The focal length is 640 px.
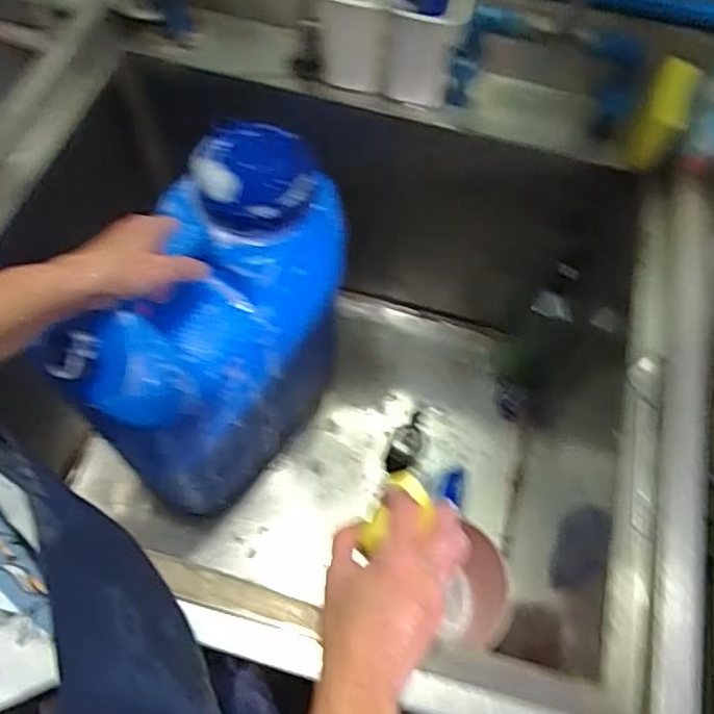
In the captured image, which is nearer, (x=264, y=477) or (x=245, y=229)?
(x=245, y=229)

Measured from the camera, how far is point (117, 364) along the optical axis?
547mm

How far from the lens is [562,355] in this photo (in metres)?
0.933

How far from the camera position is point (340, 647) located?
38.7 centimetres

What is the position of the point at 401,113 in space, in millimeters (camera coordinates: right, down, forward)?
(50, -275, 724)

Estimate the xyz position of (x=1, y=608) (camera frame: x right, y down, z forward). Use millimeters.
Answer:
(-138, 98, 248)

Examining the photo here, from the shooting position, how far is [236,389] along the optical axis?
2.133 ft

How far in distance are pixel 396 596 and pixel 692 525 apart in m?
0.249

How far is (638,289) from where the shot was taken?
0.634 meters

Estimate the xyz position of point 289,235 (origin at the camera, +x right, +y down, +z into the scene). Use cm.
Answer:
(-6.6, -11.9, 62.6)

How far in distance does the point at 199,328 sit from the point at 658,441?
41.9 cm

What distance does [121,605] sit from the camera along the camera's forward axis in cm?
26.2

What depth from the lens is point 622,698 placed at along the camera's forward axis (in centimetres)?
44.2

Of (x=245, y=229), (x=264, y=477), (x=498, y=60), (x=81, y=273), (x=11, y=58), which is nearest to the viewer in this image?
(x=81, y=273)

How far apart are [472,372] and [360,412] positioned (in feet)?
0.623

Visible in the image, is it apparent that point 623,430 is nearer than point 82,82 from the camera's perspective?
Yes

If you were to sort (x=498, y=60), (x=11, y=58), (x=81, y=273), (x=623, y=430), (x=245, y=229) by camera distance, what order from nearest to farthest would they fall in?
1. (x=81, y=273)
2. (x=623, y=430)
3. (x=245, y=229)
4. (x=498, y=60)
5. (x=11, y=58)

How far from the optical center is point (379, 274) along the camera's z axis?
1040 millimetres

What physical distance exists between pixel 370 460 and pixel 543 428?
11.11 inches

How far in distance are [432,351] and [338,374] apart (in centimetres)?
15.7

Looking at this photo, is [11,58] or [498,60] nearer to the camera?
[498,60]

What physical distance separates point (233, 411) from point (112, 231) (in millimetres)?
225

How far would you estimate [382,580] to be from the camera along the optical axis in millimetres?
409
